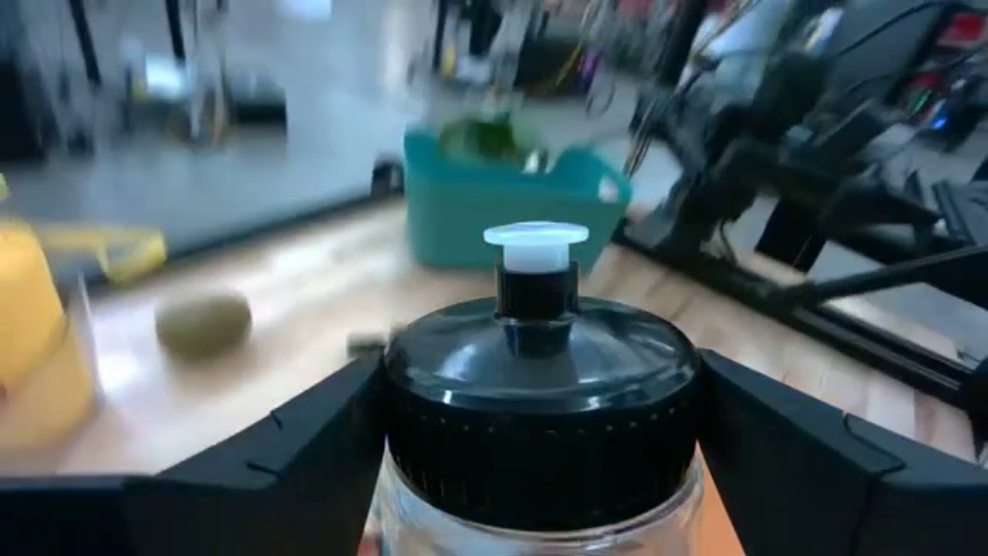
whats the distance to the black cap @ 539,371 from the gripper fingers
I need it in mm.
About 26 mm
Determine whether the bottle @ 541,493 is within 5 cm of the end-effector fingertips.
Yep
